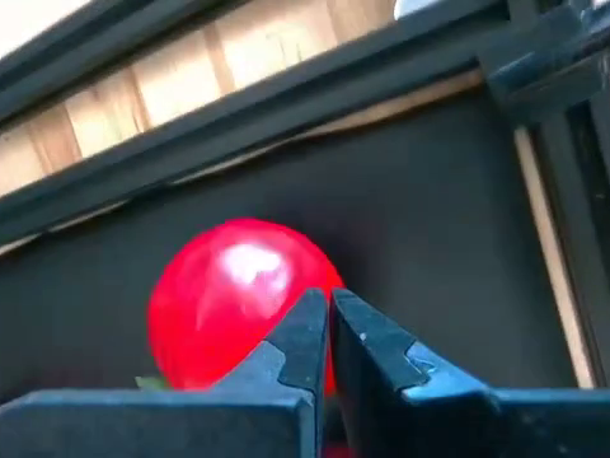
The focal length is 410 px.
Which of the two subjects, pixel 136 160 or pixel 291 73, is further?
pixel 136 160

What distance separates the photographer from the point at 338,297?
0.10 metres

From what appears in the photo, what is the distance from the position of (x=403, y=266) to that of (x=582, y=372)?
6.9 centimetres

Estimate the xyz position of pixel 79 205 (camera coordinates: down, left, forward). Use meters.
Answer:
(-0.010, 0.099, 0.176)

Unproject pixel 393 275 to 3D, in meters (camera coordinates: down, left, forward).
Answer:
(0.018, -0.034, 0.160)

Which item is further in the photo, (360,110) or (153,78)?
(153,78)

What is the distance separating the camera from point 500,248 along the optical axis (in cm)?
14.7

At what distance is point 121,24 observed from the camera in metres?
0.15

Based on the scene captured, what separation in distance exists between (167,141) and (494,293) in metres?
0.14

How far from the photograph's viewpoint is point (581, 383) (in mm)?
144

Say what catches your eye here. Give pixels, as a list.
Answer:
- round red tomato [229,316]

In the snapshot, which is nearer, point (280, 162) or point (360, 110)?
point (360, 110)

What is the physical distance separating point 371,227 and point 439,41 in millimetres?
67

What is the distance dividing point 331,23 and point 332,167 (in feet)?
0.17

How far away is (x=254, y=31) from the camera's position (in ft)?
0.52

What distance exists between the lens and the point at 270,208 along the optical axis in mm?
171

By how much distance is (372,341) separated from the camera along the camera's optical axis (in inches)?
2.91

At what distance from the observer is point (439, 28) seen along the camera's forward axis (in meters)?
0.12
